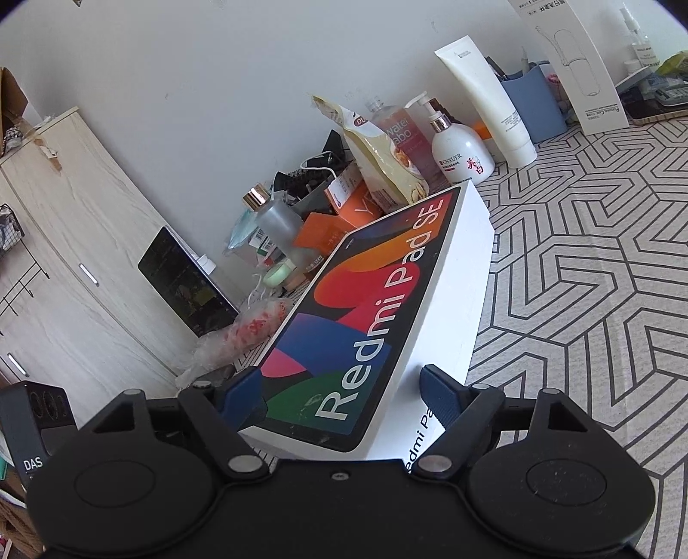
So how far away from us is point column 275, row 310 in this picture (mm)? Number only.
Answer: 471
Find the distance between point column 114, row 253 and the camera. [mm] Number only.
Answer: 857
Is point column 497, row 269 nearer to the camera than point column 384, row 126, or the other way round?
Answer: point column 497, row 269
How far is point column 418, row 403 away from point column 275, row 310 (mm)? Number only.
Answer: 354
what depth is point column 418, row 403 at
[mm] Number only.
Answer: 143
Depth estimate for point column 192, row 411, please. [mm] Number only.
Answer: 76
From the camera, how far is point column 164, row 312 (mm)? Number only.
Answer: 954
